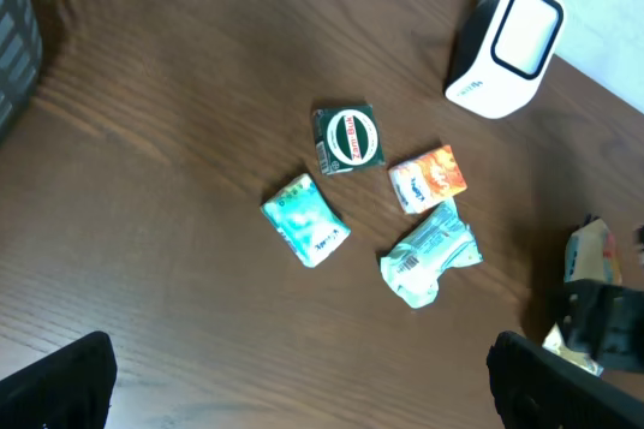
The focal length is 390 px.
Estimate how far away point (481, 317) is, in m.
0.459
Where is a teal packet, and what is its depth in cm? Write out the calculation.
Location: (312, 230)
Endpoints: (282, 190), (331, 251)
Apparent span = √((331 − 282)² + (251 − 190)²) = 78 px
True span ≈ 7.4 cm
Depth = focal length × true span / apparent span = 390 × 7.4 / 78 = 37.0 cm
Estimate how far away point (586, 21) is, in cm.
48.4
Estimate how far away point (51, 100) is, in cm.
32.2
